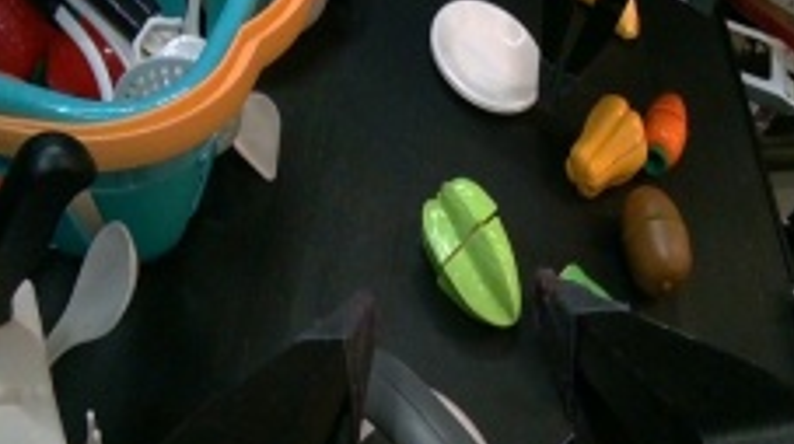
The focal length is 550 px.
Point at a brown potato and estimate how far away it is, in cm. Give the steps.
Position in the image: (655, 232)
Endpoints: (624, 241), (687, 241)
Size in pixels = 687 - 624 = 63 px
True size ~ 4.1 cm
Distance = focal length * true size / size in pixels = 550 * 4.1 / 63 = 35.8 cm
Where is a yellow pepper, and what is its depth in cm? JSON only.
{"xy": [610, 148], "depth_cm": 40.3}
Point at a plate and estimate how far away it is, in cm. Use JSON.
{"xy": [480, 47], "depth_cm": 46.9}
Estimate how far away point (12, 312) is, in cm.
16.5
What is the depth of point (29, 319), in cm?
17.2
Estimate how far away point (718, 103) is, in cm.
54.8
